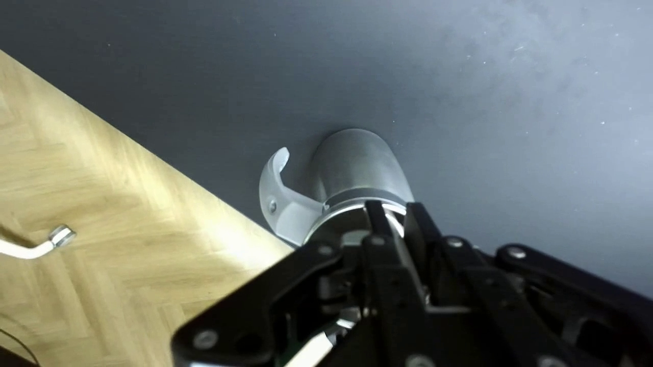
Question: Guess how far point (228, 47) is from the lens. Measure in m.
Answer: 0.403 metres.

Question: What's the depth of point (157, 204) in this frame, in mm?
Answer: 1260 millimetres.

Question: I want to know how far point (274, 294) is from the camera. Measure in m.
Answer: 0.098 metres.

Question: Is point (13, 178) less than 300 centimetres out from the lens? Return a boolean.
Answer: True

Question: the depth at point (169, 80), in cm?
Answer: 41.5 centimetres.

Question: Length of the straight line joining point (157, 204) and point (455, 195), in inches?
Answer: 42.9 inches.

